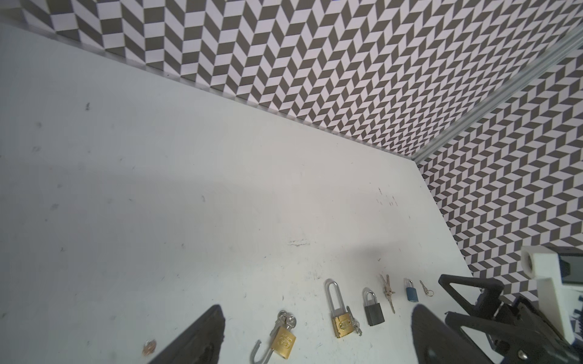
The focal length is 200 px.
> Which way, and how far, should the hand shift sideways to be centered on the blue padlock @ <411, 292>? Report lengths in cm.
right: 20.4cm
> Could you estimate how far the long-shackle brass padlock @ <343, 326> is from the fingertips of the gripper? Report lengths in cm.
about 24.5cm
> How far ahead of the fingertips is the blue padlock @ <411, 292>, measured along the gripper's pointing direction? Report lengths in cm.
about 23.7cm
